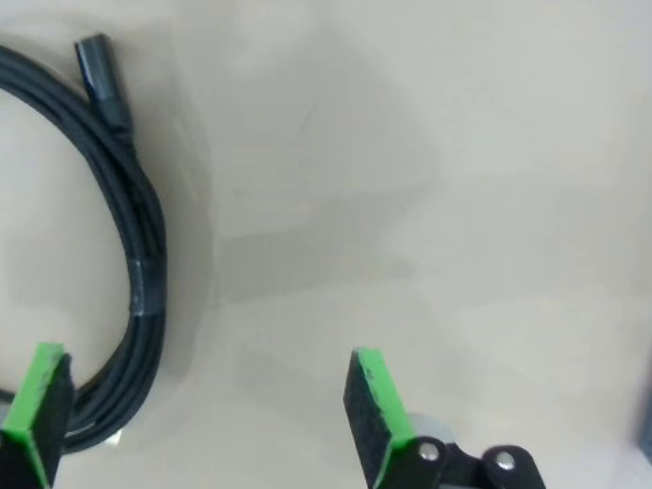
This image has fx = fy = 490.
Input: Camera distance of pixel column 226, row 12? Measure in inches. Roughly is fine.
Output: 6 in.
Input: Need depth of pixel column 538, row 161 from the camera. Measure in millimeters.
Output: 176 mm.
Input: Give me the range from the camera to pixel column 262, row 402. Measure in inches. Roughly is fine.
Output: 8 in.
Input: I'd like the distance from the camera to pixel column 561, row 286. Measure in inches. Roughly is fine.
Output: 8 in.
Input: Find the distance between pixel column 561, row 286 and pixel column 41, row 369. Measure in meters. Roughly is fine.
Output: 0.20 m.
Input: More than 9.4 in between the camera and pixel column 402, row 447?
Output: No.
